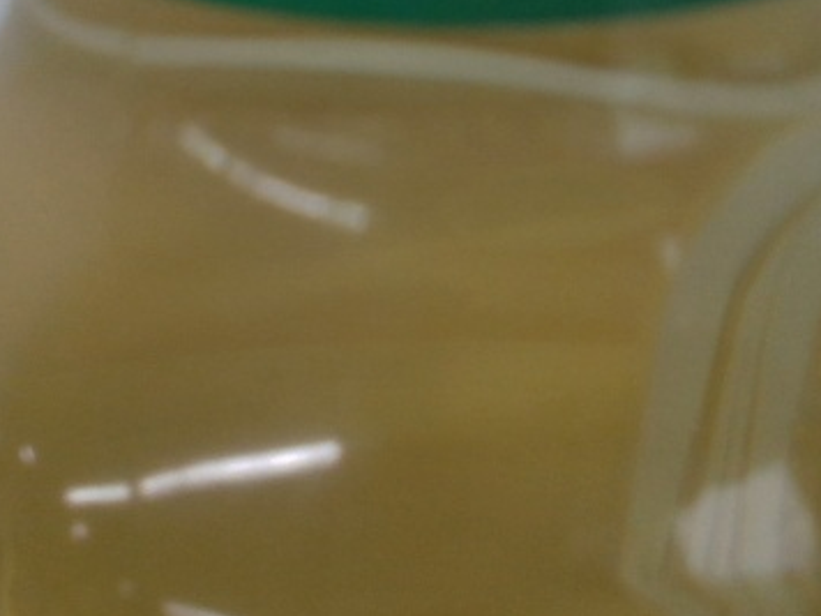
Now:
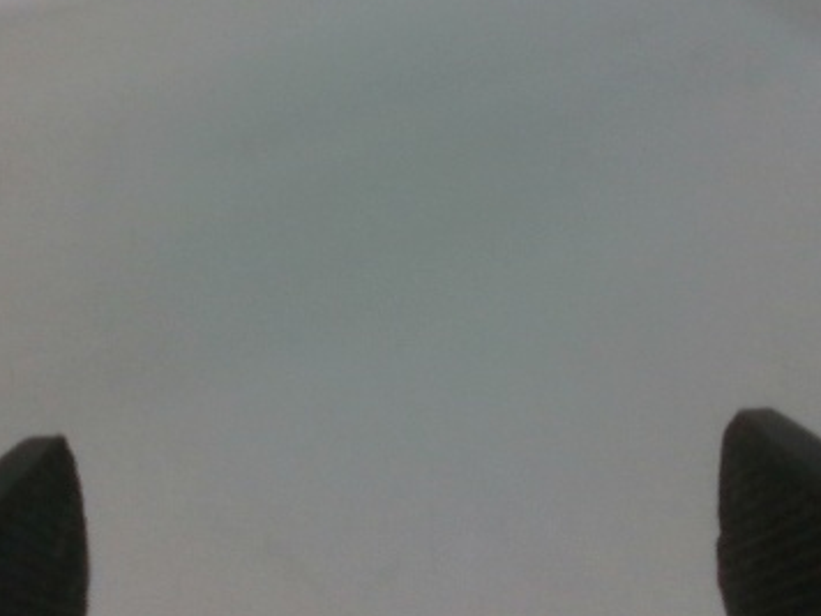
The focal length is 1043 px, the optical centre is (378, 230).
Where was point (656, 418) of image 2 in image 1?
out of view
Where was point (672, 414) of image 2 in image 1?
out of view
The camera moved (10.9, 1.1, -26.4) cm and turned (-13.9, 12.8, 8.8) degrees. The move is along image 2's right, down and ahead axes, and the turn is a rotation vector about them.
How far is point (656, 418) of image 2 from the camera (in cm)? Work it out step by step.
Match in image 1: out of view, so can't triangulate
Depth ≈ 42.9 cm
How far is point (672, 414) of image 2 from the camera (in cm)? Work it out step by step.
Match in image 1: out of view, so can't triangulate
Depth ≈ 43.1 cm
